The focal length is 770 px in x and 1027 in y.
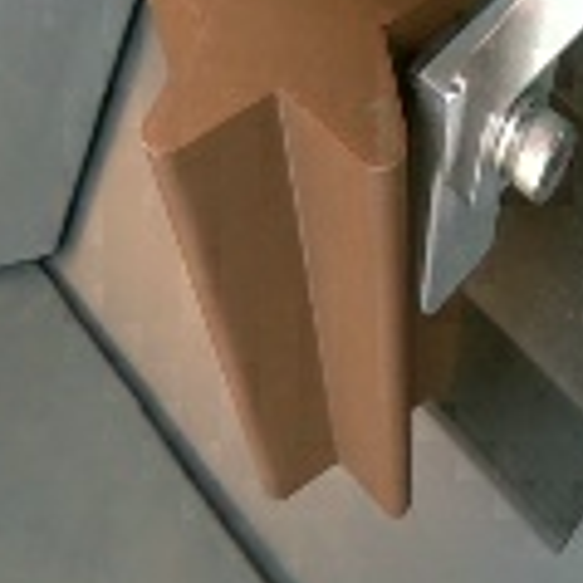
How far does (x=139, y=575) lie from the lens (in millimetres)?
381

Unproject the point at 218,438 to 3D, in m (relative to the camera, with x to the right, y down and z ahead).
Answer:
(-0.038, 0.057, 0.398)

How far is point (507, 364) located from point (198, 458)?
0.180 meters

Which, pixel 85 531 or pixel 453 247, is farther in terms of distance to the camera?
pixel 85 531

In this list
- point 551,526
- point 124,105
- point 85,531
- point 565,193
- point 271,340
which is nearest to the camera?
point 271,340

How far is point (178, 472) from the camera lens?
1.322 ft

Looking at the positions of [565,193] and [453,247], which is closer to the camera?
[453,247]

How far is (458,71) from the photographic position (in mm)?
107

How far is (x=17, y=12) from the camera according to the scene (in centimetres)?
40.5

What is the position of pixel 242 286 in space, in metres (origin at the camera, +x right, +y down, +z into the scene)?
(-0.008, -0.001, 0.126)

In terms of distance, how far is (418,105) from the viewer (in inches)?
4.39

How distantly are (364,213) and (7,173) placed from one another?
37.3cm

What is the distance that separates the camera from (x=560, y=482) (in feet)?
0.896

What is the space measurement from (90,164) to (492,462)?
0.889ft

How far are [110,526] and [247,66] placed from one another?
31.4 centimetres

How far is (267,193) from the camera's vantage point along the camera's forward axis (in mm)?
118

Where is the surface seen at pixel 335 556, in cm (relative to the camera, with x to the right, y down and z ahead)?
(2.1, 9.4, 36.0)

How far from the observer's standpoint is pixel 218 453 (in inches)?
15.69

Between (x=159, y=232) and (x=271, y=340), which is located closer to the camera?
(x=271, y=340)

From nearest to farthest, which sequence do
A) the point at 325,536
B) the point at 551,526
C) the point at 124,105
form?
1. the point at 551,526
2. the point at 325,536
3. the point at 124,105

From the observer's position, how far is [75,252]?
0.454 meters

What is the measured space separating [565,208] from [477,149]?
0.625ft

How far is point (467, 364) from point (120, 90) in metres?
0.234
